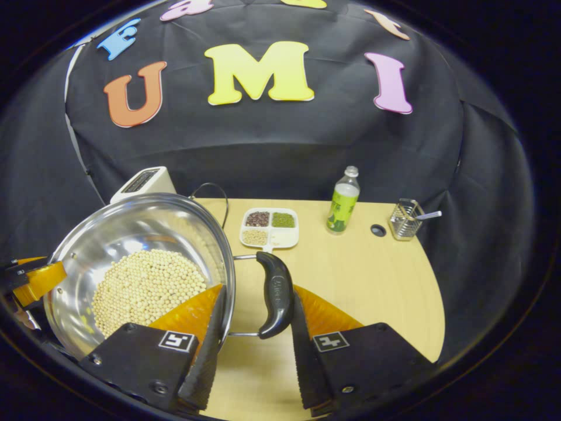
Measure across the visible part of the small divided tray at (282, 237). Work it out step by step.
Real size ≈ 16.3 cm
Edge pixels: (240, 230), (298, 230)
Size in the image = 298 − 240 = 58 px
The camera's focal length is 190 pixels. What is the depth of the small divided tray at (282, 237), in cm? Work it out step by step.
Distance from the camera = focal length × real size ÷ size in the image = 190 × 16.3 ÷ 58 = 53.4 cm
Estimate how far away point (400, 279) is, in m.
0.346
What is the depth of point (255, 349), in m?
0.268
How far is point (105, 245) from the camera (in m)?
0.214
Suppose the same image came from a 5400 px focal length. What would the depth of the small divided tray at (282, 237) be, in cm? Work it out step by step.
Distance from the camera = focal length × real size ÷ size in the image = 5400 × 16.3 ÷ 58 = 1517.6 cm
